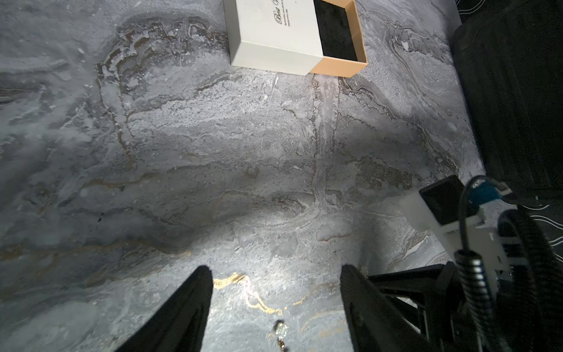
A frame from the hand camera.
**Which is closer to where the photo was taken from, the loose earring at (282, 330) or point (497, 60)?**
loose earring at (282, 330)

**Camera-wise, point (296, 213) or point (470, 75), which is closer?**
point (296, 213)

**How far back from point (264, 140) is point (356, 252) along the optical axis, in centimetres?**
3.2

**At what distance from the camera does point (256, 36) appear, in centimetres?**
17.7

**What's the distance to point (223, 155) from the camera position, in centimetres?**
18.4

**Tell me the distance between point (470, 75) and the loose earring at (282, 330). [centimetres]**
57.2

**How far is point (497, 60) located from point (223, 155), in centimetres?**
54.7

